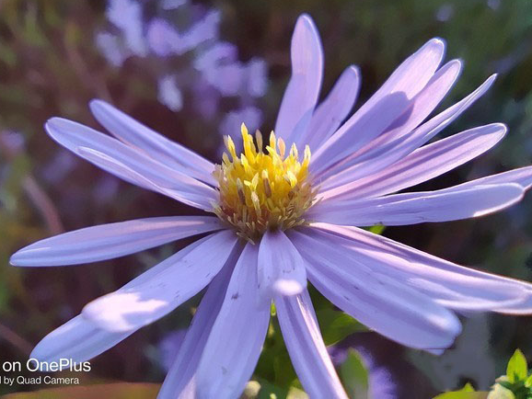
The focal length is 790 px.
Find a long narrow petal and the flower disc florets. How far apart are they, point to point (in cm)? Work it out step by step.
Long narrow petal: pixel (111, 240), depth ~ 5.9 cm
Flower disc florets: pixel (262, 186), depth ~ 6.3 cm
Gap in the image plane ~ 1.2 cm
Depth gap = 6.3 - 5.9 = 0.4 cm
Straight-line distance = sqrt(gap in the image plane**2 + depth gap**2) = sqrt(1.2**2 + 0.4**2) = 1.3 cm
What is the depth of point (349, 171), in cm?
6.3
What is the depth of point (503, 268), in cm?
7.4
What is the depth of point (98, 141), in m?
0.064
